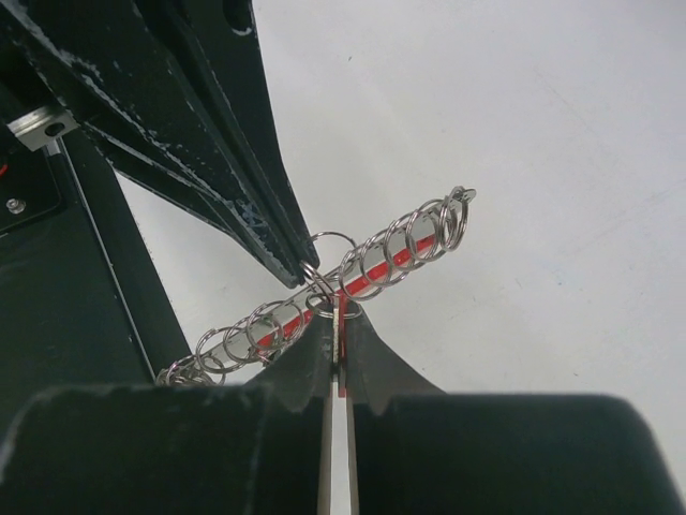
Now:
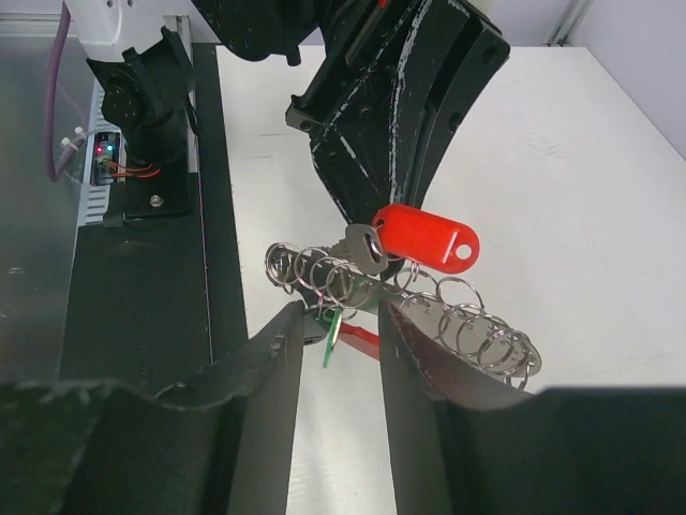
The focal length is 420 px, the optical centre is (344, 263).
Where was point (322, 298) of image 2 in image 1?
moved
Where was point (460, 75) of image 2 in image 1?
moved
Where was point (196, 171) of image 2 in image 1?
[60, 152]
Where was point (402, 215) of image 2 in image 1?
moved
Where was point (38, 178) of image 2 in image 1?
out of view
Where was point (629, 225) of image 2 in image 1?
[590, 57]
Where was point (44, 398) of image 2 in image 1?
on the gripper
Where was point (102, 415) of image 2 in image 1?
on the gripper
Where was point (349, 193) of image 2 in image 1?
moved
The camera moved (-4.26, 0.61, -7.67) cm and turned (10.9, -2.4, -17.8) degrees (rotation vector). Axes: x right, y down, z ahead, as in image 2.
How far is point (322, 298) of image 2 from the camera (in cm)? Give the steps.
Same point in image 1: it moved, so can't triangulate
Depth ≈ 20.9 cm
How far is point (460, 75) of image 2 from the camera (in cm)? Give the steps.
Same point in image 1: it moved, so can't triangulate
Depth ≈ 19.2 cm
